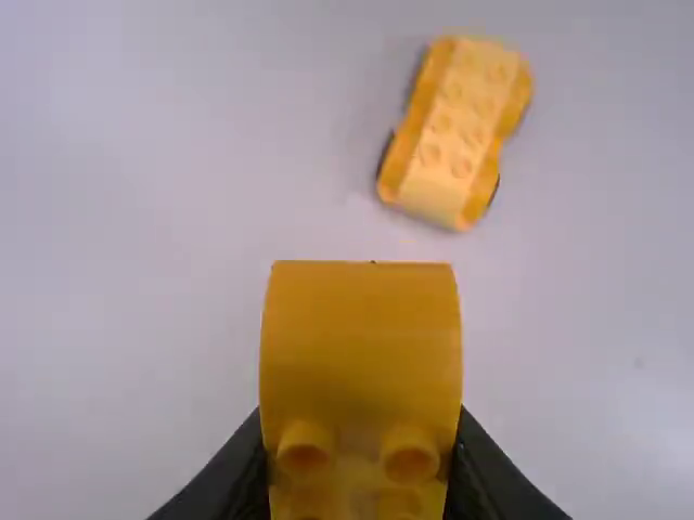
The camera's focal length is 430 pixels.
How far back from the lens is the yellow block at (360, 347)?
about 68 mm
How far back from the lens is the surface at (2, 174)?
about 241 mm
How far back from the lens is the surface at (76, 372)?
about 237 mm
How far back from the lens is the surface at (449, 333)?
about 69 mm
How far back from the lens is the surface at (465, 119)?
about 201 mm
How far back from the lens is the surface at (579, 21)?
about 242 mm
